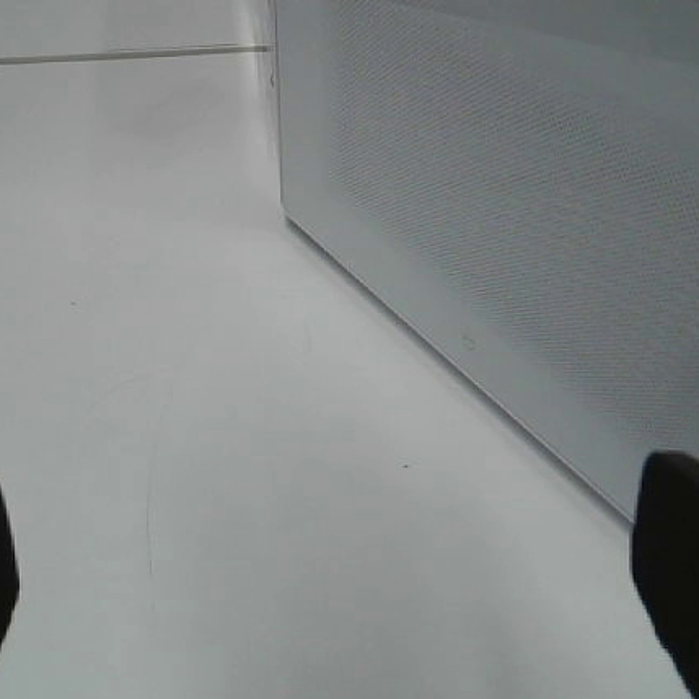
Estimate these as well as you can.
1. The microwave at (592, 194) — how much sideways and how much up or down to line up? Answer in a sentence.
The alignment correction needed for the microwave in the gripper frame is 11.0 centimetres to the right and 1.8 centimetres up.
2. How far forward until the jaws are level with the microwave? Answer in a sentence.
Along the tool axis, the microwave sits beyond the tool tip by 22.2 centimetres.
